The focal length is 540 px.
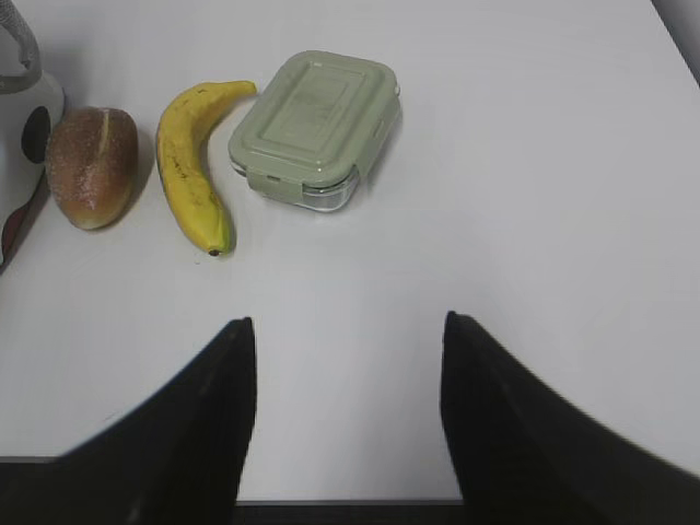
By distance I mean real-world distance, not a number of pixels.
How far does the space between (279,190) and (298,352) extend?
0.387ft

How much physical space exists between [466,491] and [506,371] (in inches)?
1.13

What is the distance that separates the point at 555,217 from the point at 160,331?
30.4 centimetres

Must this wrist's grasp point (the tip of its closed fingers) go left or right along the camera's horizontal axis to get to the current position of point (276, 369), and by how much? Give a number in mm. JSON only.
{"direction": "left", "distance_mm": 50}

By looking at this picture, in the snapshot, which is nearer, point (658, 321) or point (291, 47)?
point (658, 321)

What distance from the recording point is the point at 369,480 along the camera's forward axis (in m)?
0.314

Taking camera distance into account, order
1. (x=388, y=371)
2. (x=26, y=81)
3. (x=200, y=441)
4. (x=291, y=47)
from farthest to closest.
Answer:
(x=291, y=47) → (x=26, y=81) → (x=388, y=371) → (x=200, y=441)

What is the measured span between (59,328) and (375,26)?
1.365 feet

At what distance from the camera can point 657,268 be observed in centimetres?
38.0

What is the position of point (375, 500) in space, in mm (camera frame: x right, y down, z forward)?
(13, 147, 308)

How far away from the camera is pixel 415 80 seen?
0.517 m

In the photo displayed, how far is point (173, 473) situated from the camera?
6.8 centimetres

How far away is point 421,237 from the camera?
410 millimetres

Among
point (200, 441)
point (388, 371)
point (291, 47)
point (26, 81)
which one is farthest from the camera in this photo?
point (291, 47)

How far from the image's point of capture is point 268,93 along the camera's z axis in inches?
16.95

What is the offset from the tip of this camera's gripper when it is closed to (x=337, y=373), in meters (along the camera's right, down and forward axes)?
(-0.009, 0.061, 0.232)

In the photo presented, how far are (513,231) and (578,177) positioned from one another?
0.253 feet

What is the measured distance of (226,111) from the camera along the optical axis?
505 millimetres

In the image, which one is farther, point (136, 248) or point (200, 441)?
point (136, 248)

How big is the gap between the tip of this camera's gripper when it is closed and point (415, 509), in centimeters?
22.5

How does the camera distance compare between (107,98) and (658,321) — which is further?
(107,98)

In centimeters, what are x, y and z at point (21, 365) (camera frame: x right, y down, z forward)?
(-22.8, 8.5, 37.3)

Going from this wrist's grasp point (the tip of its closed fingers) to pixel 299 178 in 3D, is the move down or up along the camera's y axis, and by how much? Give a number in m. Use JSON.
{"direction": "up", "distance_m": 0.071}

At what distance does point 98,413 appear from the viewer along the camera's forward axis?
350mm

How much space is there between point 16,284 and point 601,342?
423 mm

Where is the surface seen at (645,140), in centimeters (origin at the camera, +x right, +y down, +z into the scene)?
(24.4, -8.5, 45.1)

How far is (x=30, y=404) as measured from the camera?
1.171 feet
